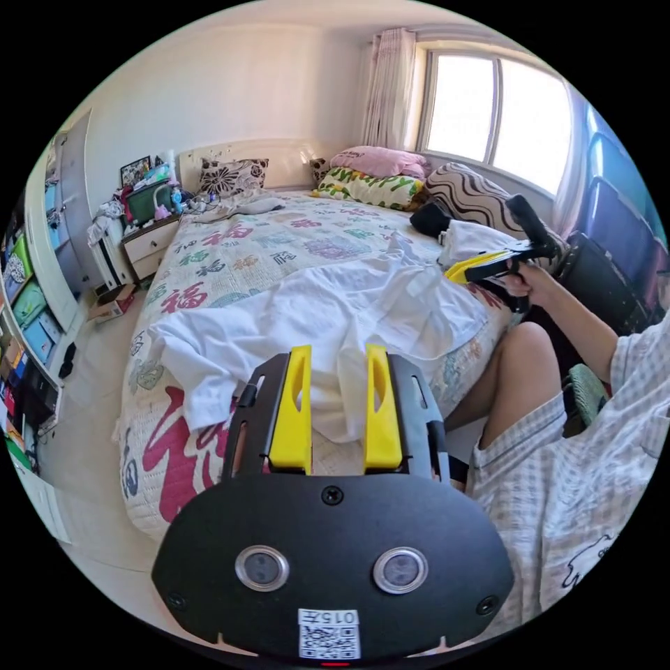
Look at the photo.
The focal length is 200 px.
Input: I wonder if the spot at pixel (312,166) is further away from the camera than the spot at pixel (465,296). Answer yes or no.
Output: Yes
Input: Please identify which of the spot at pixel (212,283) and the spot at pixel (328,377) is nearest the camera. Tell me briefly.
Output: The spot at pixel (328,377) is the nearer one.
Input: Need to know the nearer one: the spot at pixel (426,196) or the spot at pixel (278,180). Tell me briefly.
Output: Looks like the spot at pixel (426,196).
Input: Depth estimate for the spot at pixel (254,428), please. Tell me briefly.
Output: Roughly 6.9 cm.
